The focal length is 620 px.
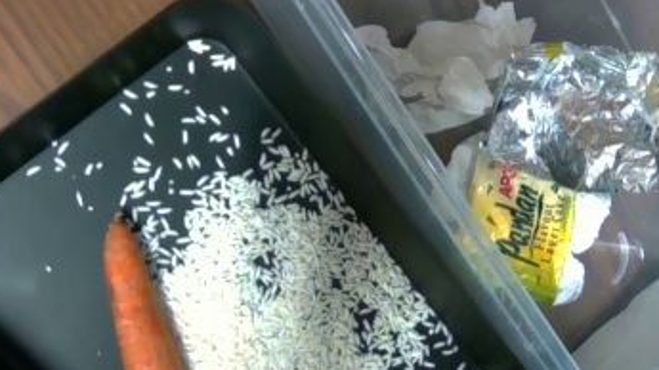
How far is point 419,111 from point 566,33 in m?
0.09

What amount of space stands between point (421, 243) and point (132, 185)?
144mm

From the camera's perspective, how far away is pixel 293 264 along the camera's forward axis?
0.31 metres

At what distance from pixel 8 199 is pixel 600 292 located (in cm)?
31.7

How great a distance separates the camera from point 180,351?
0.955 ft

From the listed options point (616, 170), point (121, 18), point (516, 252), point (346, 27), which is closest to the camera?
point (346, 27)

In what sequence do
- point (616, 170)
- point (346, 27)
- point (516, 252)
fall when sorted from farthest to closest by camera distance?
point (516, 252)
point (616, 170)
point (346, 27)

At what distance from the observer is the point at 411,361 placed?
1.072ft

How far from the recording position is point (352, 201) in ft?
1.04

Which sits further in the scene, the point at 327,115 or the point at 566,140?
the point at 327,115

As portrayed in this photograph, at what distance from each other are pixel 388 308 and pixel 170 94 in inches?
5.99

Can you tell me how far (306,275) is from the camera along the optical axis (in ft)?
1.02

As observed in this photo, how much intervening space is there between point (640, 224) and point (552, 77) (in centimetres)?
13.2

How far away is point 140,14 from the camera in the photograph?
0.961 ft

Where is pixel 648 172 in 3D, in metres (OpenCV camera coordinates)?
(0.133, -0.005, 0.255)

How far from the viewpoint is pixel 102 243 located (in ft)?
0.94

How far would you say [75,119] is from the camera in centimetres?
27.9

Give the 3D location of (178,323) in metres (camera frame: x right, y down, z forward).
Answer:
(-0.071, 0.066, 0.292)

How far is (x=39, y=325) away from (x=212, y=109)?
4.96 inches

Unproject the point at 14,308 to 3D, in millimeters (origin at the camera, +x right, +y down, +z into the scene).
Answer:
(-140, 55, 275)

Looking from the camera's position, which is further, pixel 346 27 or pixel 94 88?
pixel 94 88

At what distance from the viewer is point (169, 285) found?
292 millimetres

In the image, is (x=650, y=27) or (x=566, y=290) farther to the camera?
(x=566, y=290)
